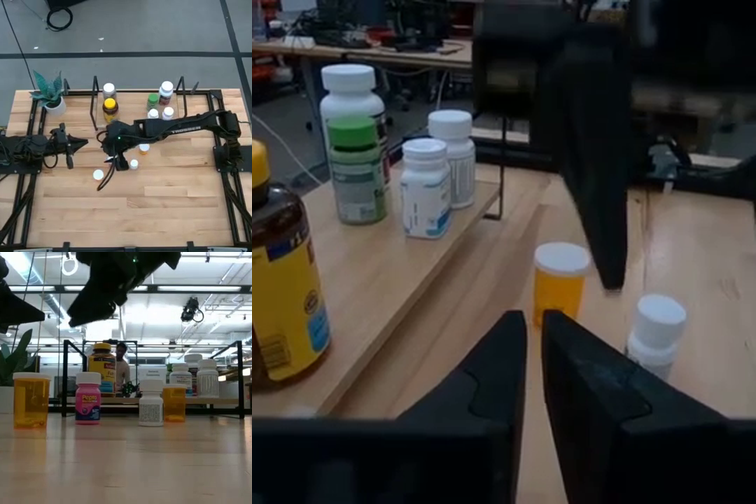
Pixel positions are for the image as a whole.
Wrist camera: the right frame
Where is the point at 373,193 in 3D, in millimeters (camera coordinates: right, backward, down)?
(-126, -437, -56)

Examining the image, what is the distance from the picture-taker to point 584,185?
15.9cm

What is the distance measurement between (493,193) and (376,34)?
2145mm

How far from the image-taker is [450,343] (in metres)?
0.375

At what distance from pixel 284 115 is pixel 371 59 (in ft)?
6.627

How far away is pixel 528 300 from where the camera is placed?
0.431m

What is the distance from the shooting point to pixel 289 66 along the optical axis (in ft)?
12.435

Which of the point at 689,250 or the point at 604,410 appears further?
the point at 689,250

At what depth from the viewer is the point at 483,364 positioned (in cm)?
7.5

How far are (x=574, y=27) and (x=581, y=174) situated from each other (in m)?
0.050

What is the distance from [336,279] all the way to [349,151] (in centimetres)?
12.0

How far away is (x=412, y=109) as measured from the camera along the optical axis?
3.690 metres

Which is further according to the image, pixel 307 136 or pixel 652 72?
pixel 307 136

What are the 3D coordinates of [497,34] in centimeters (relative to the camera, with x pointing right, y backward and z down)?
(-0.2, -14.9, -7.2)

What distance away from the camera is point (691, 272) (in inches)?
19.03

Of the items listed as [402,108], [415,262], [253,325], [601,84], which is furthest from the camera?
[402,108]

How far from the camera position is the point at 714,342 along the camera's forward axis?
0.387 metres

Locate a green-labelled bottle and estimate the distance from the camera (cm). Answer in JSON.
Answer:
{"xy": [353, 140], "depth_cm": 40.5}
